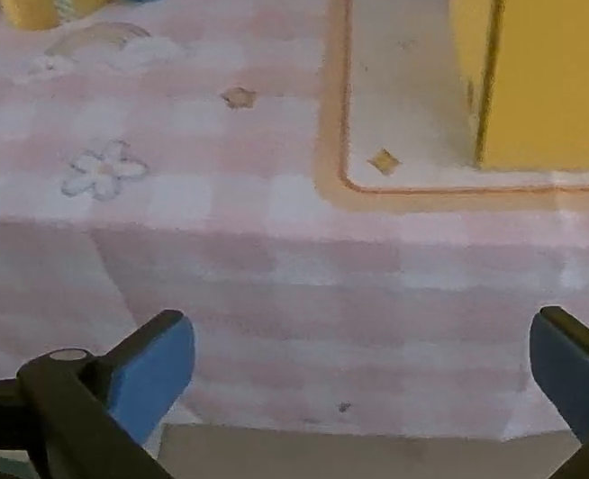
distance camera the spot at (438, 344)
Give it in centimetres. 31.0 cm.
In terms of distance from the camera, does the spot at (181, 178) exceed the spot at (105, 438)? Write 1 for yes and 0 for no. 1
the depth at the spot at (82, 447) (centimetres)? 7.1 cm.
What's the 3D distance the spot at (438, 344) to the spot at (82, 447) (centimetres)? 25.8 cm.
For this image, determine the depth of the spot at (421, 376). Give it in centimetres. 33.7 cm.
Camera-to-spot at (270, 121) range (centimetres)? 31.7 cm.
